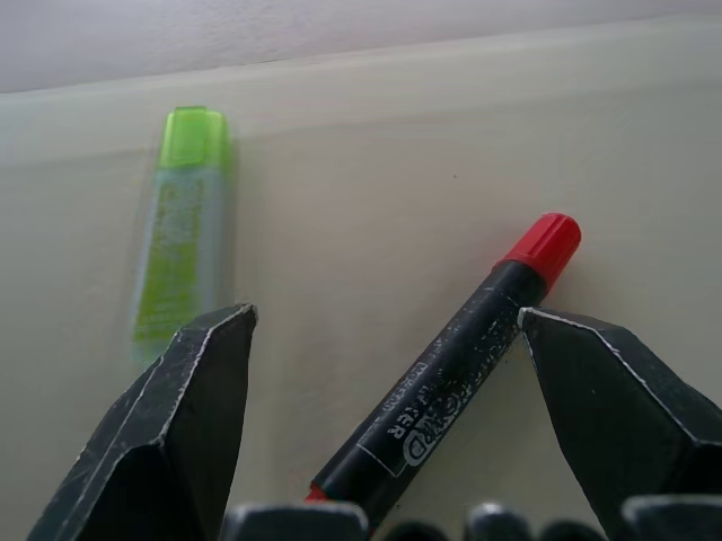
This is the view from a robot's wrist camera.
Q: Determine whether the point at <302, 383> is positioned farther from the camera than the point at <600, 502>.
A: yes
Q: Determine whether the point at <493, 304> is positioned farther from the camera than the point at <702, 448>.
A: yes
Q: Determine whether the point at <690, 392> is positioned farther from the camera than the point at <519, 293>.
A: no
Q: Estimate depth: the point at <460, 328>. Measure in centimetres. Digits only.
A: 13.0
